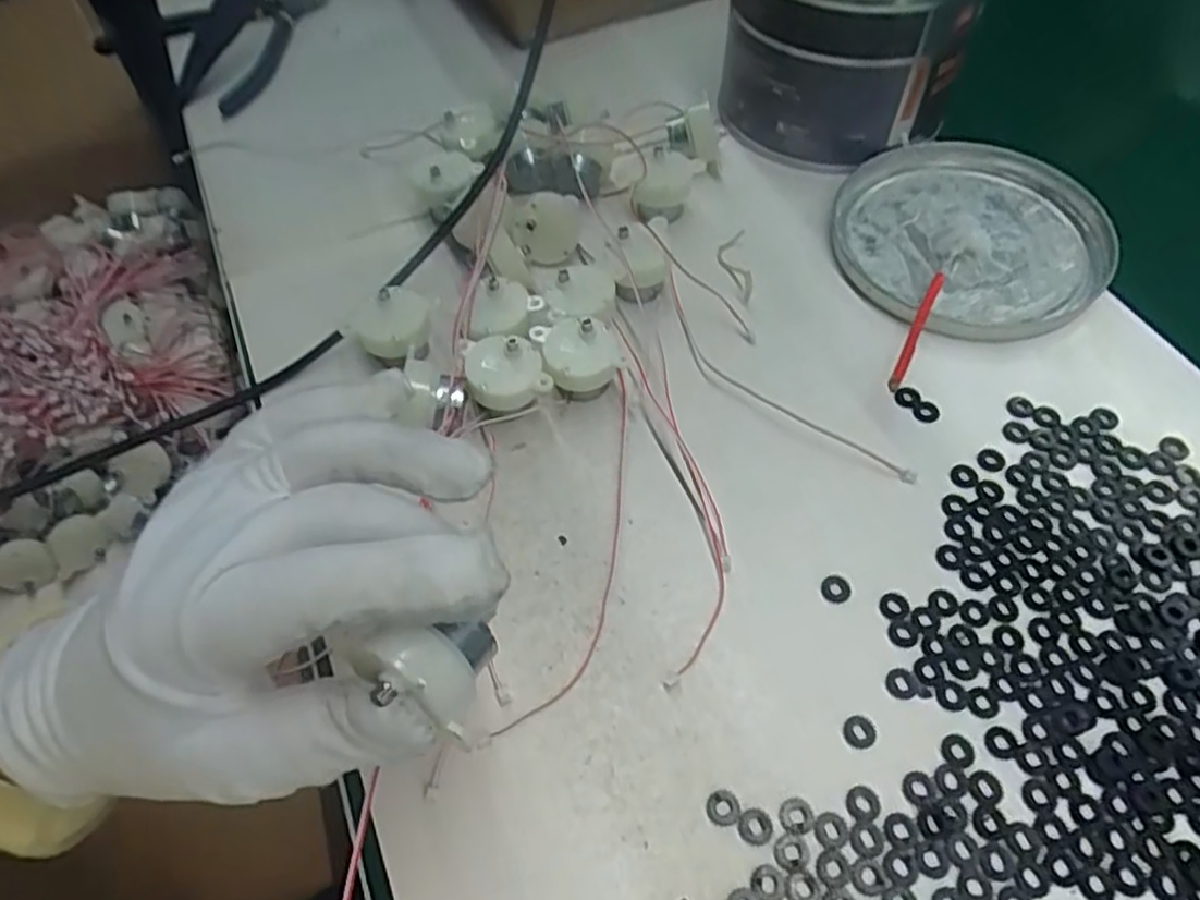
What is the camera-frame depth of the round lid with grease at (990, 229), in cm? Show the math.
Opposite edges: (830, 242), (1118, 242)
True size parallel to the image plane ≈ 14.5 cm
Size in the image = 1118 - 830 = 288 px
Focal length ≈ 770 px
Depth = focal length · true size / size in the image = 770 · 14.5 / 288 = 38.8 cm
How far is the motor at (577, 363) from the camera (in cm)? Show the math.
Opposite edges: (583, 317), (583, 400)
True size parallel to the image plane ≈ 3.6 cm
Size in the image = 400 - 317 = 83 px
Depth = focal length · true size / size in the image = 770 · 3.6 / 83 = 33.4 cm
